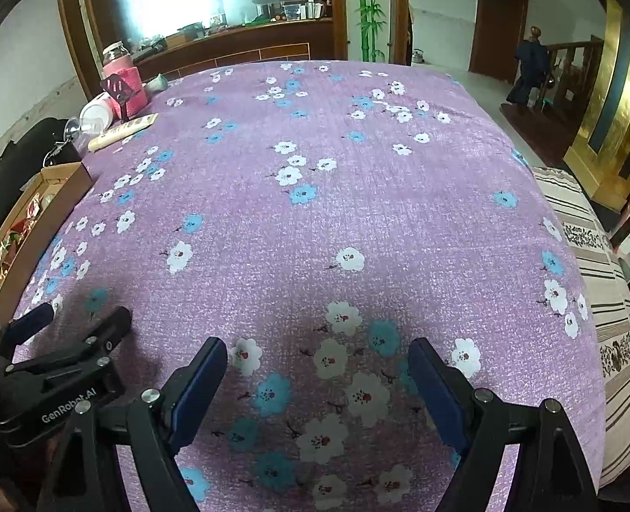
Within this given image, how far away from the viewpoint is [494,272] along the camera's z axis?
14.3cm

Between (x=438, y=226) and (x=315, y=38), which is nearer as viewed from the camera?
(x=438, y=226)

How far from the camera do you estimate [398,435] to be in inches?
3.92

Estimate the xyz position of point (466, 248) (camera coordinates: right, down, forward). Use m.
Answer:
(0.101, -0.006, 0.158)

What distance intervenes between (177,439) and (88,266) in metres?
0.209

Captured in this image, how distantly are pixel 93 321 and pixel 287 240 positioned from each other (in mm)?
163

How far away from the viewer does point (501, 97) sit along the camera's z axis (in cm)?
237.8

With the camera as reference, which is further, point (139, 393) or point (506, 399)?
point (139, 393)

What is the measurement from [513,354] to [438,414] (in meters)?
0.076

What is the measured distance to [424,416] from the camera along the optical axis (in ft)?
0.339

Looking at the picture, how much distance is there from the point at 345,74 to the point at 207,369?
1.527 feet

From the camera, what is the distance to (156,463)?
0.135 ft

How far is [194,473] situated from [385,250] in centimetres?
17.2

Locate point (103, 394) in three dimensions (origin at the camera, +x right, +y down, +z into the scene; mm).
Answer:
(-101, 64, 84)

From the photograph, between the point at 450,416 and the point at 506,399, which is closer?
the point at 450,416

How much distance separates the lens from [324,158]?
0.762 feet

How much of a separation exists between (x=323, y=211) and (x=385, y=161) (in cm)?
8.5

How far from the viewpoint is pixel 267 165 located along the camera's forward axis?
0.233 metres

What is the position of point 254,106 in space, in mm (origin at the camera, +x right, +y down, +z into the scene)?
(-85, -210, 327)

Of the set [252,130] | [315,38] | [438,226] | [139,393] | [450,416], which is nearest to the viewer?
[450,416]

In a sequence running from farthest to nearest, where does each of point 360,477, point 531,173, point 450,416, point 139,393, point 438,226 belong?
point 531,173
point 438,226
point 139,393
point 360,477
point 450,416

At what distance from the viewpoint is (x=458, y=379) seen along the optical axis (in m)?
0.076

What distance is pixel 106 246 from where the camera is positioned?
0.625ft
